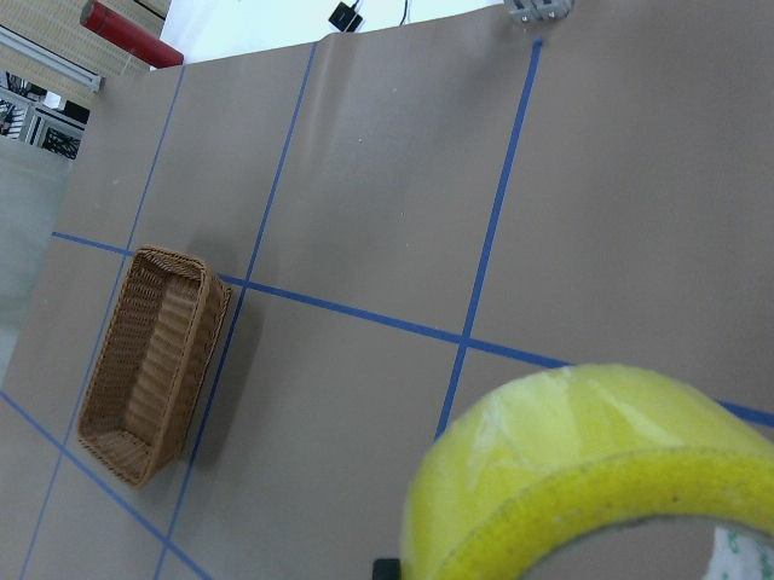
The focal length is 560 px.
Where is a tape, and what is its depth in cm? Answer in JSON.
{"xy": [573, 452], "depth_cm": 11.9}
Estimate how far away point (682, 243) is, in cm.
49.5
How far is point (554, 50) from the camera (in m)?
0.619
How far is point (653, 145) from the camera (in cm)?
53.0
